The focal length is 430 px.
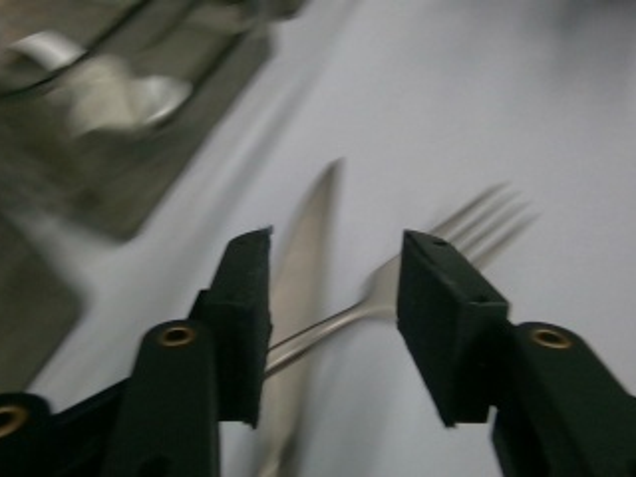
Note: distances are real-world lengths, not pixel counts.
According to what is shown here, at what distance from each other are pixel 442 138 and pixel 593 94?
9.2 cm

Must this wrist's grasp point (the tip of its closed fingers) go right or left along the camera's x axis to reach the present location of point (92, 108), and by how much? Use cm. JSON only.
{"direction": "left", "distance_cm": 7.3}

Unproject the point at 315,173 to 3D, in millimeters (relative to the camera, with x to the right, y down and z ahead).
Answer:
(-2, -29, 194)

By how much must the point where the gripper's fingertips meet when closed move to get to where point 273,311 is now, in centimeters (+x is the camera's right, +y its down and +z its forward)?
(-2.1, 2.0, 4.4)

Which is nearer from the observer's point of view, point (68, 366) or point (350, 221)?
point (68, 366)

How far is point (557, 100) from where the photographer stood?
228mm

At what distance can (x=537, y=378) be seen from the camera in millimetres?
60

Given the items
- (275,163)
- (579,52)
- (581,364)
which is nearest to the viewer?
(581,364)

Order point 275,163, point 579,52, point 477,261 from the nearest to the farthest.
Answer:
point 477,261 < point 275,163 < point 579,52

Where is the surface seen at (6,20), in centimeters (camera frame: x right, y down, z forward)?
(-19.2, -13.4, 25.3)

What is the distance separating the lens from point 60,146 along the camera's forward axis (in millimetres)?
123

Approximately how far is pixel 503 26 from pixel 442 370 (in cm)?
25.6

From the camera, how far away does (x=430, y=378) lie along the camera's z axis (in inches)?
3.30

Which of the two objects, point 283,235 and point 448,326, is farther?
point 283,235

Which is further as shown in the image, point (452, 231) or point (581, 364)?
point (452, 231)

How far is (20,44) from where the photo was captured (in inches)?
8.75

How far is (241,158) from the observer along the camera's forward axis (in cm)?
19.8

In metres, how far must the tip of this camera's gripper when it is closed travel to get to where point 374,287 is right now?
0.055

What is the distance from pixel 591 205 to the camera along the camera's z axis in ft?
0.623

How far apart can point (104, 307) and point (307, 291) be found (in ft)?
0.248

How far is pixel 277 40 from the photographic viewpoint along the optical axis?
250 millimetres

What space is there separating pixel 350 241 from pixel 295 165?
0.154 feet

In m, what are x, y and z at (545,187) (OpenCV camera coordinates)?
(0.100, -0.022, 0.195)

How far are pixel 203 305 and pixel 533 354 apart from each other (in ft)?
0.171

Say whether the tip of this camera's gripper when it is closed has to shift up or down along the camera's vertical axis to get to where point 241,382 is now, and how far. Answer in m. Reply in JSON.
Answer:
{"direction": "down", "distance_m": 0.019}

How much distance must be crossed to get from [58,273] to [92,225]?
33 mm

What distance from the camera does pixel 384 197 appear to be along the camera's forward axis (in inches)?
7.41
